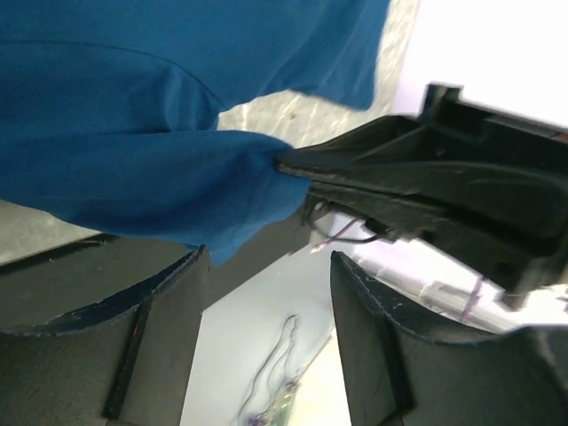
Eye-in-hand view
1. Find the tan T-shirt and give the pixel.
I can't answer that: there isn't a tan T-shirt in the photo.
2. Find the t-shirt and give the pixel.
(134, 106)
